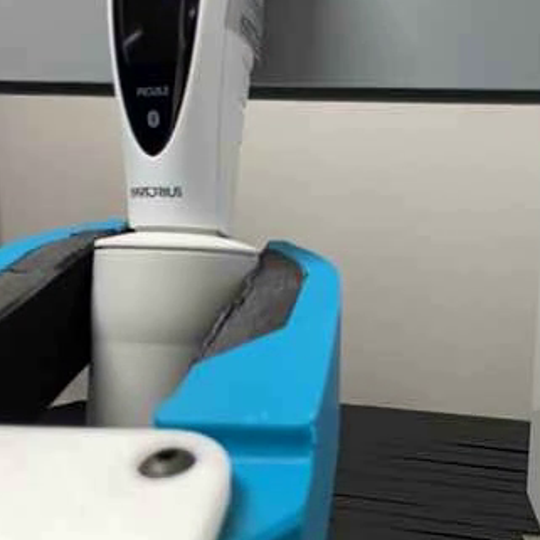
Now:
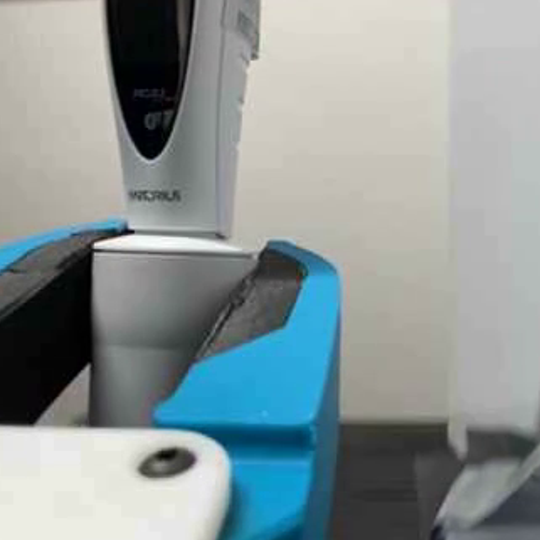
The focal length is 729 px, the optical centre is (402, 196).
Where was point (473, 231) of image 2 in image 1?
out of view
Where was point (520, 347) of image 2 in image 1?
out of view
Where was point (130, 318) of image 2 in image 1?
moved
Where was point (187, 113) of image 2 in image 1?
moved
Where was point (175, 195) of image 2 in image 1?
moved
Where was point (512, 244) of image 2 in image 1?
out of view
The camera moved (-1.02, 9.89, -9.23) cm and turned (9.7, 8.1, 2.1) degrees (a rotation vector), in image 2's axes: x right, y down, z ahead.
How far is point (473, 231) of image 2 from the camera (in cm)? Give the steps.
Same point in image 1: out of view, so can't triangulate
Depth by eye ≈ 52.2 cm
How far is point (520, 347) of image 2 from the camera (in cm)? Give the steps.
Same point in image 1: out of view, so can't triangulate
Depth by eye ≈ 41.8 cm
